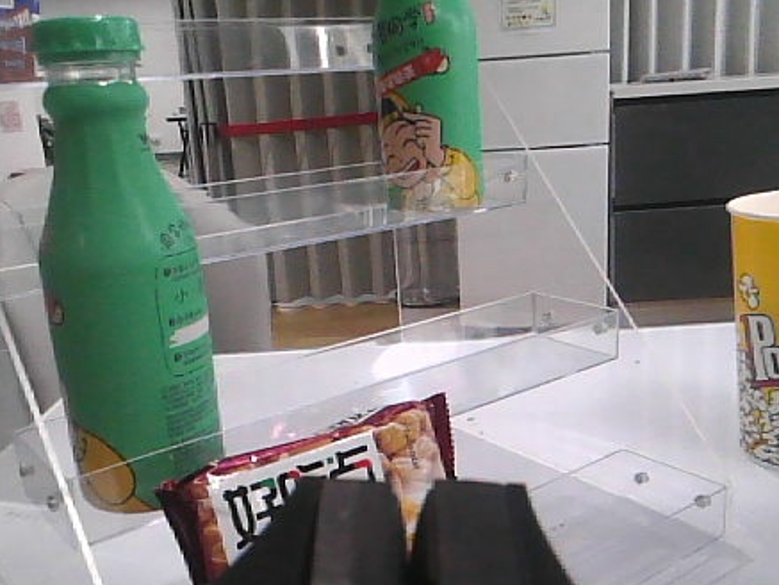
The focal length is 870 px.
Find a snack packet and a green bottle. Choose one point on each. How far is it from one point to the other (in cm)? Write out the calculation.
Snack packet: at (220, 507), depth ≈ 35.0 cm
Green bottle: at (120, 268), depth ≈ 35.3 cm
Offset in the image plane ≈ 10.4 cm
Depth offset = 35.3 - 35.0 = 0.3 cm
Total distance = sqrt(offset in the image plane^2 + depth offset^2) = sqrt(10.4^2 + 0.3^2) = 10.4 cm
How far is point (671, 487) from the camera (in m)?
0.59
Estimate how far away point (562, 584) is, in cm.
9.1
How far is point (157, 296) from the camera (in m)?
0.36
